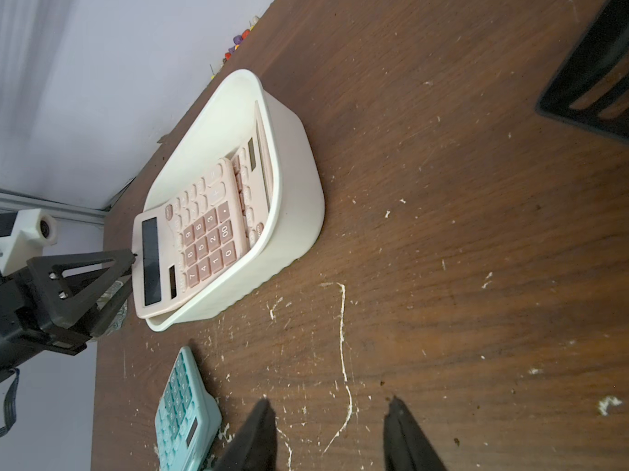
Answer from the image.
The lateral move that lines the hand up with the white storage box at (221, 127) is 10.5 centimetres to the left.
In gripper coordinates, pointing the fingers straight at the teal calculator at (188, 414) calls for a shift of 15.0 centimetres to the left and 21.2 centimetres down.
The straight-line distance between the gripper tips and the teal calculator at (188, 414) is 30.3 centimetres.
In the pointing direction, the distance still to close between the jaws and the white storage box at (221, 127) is 25.5 centimetres.
